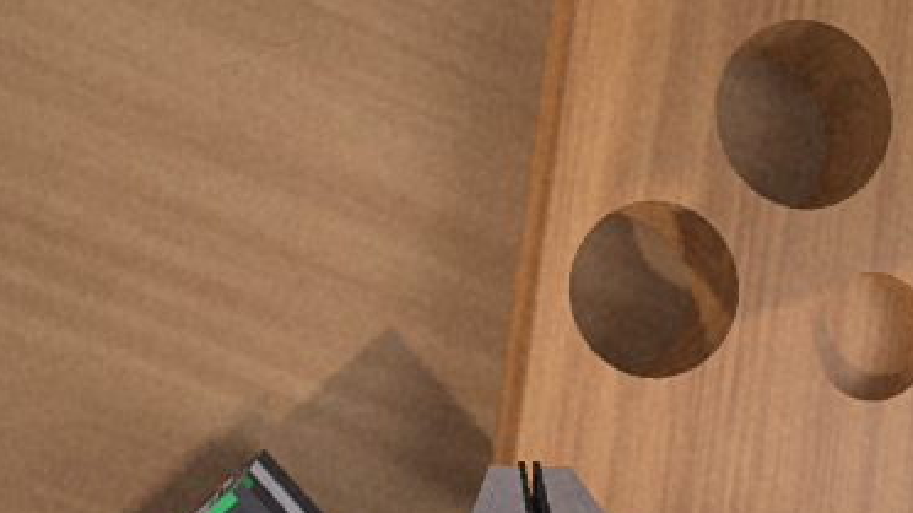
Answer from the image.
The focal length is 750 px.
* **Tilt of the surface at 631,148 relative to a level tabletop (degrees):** 0
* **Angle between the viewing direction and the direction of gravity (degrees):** 9
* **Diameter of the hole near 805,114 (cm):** 3
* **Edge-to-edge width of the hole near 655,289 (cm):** 3
